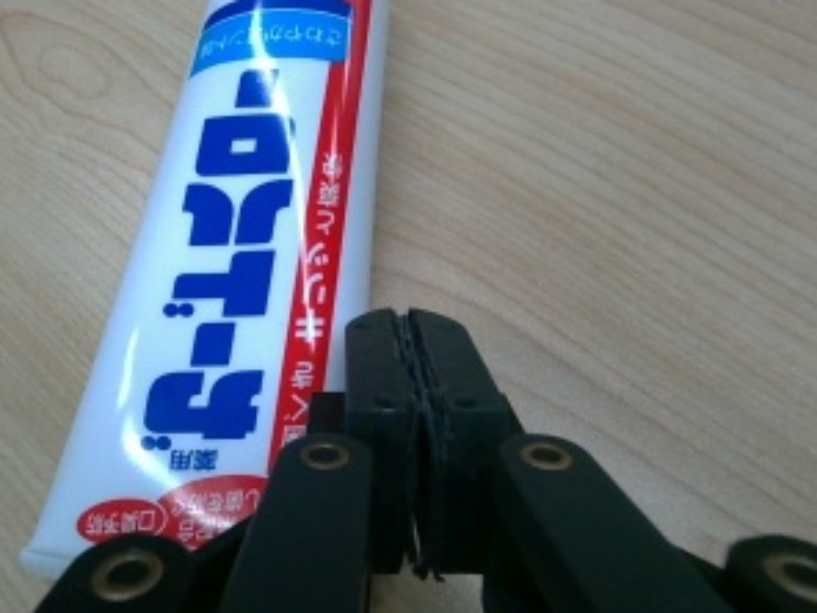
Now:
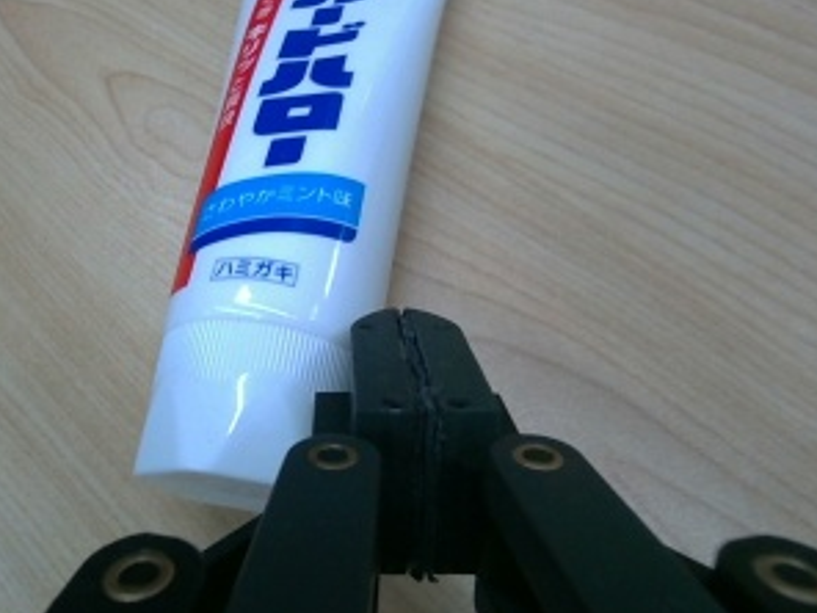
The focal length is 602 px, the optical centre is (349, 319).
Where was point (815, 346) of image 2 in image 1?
[679, 265]
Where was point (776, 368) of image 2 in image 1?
[643, 286]
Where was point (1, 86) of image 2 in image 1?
out of view
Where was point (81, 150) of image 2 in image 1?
out of view
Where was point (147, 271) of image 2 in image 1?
[35, 206]
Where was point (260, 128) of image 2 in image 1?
moved
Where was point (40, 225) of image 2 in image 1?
out of view
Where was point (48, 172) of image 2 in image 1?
out of view
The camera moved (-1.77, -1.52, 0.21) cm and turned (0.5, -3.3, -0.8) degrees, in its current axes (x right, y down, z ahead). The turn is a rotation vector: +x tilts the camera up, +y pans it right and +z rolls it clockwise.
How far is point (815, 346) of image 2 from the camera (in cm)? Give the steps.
Match in image 1: (679, 265)
Lens distortion: small
With the camera's turn undone = (679, 265) rotated by (-0.5, 3.3, 0.8) degrees = (726, 274)
Disparity in x = 726 - 815 = -89 px
Pixels from centre = 726 - 349 = 377 px
Depth = (focal length · move right - pixels from centre · move ahead) / disparity = (602 · (-1.77) - 377 · 0.21) / (-89) = (-1065.54 - 79.17) / (-89) = -1144.71 / (-89) = 12.9 cm
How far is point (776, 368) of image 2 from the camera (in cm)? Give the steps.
Match in image 1: (643, 286)
Lens distortion: small
With the camera's turn undone = (643, 286) rotated by (-0.5, 3.3, 0.8) degrees = (688, 295)
Disparity in x = 688 - 776 = -88 px
Pixels from centre = 688 - 349 = 339 px
Depth = (focal length · move right - pixels from centre · move ahead) / disparity = (602 · (-1.77) - 339 · 0.21) / (-88) = (-1065.54 - 71.19) / (-88) = -1136.73 / (-88) = 12.9 cm
